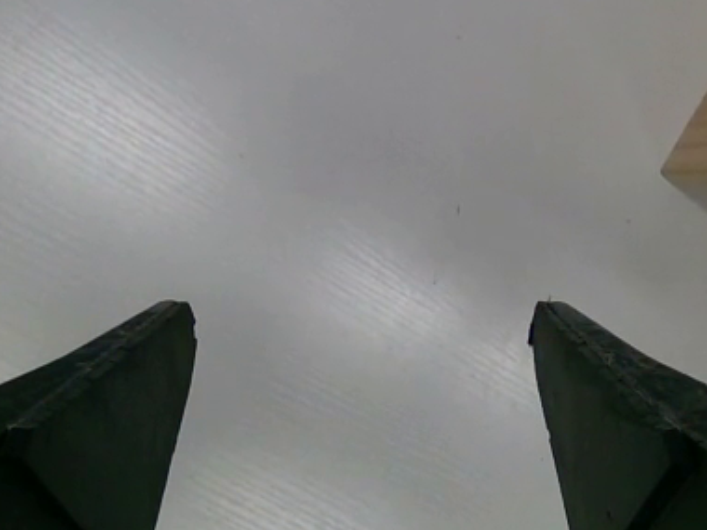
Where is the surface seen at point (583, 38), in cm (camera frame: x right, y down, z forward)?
(14.3, -14.2, 44.1)

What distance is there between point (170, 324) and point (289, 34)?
0.943 feet

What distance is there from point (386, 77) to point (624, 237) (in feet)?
0.61

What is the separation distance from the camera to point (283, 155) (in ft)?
1.29

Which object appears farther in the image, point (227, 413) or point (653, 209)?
point (653, 209)

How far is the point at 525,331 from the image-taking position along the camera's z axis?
444 mm

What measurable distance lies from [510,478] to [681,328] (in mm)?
154

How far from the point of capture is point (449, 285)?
16.82 inches

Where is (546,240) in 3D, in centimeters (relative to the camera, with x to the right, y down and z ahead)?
(11.9, -1.5, 44.3)

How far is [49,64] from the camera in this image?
1.177 feet

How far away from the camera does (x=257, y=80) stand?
1.271 feet

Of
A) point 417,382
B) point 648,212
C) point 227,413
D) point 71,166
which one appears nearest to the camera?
point 71,166

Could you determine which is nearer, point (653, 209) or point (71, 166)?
point (71, 166)

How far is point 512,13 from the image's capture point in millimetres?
427

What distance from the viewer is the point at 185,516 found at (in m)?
0.39

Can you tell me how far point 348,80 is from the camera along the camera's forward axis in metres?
0.40

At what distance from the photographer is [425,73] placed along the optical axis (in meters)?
0.41

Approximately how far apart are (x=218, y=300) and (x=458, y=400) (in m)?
0.15

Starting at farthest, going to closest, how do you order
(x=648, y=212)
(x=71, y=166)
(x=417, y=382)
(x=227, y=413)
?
(x=648, y=212) → (x=417, y=382) → (x=227, y=413) → (x=71, y=166)

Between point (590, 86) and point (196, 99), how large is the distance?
0.790 feet

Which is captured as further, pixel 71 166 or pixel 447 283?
pixel 447 283

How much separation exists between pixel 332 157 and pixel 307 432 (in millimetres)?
153

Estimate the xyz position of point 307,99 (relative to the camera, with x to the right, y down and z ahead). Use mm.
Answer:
(-25, -90, 396)
